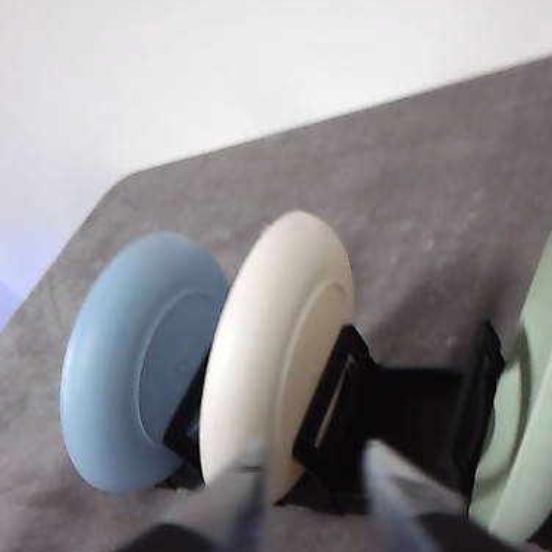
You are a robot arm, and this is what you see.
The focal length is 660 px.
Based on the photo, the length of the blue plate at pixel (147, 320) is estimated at 19.6cm.
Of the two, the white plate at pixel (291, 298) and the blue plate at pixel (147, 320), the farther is the blue plate.
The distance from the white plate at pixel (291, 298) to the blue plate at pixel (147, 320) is 15.3cm.
